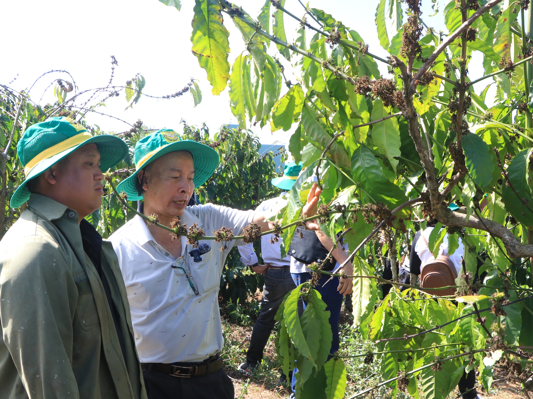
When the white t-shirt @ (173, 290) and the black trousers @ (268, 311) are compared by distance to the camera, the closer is the white t-shirt.
